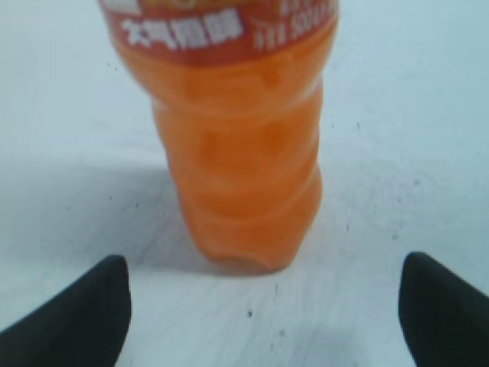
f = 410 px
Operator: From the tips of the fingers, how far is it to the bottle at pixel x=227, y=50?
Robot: about 0.068 m
